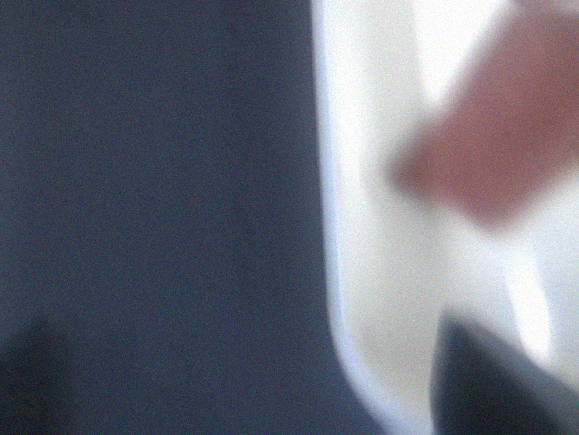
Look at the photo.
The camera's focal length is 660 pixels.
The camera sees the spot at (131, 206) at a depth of 0.490 metres.
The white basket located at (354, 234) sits 0.470 metres from the camera.
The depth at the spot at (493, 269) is 0.460 metres.
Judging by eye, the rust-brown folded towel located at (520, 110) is 0.448 metres from the camera.
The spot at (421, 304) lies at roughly 0.459 metres from the camera.
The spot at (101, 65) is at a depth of 0.514 metres.
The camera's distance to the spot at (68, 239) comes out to 0.489 metres.
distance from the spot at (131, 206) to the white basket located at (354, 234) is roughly 0.167 metres
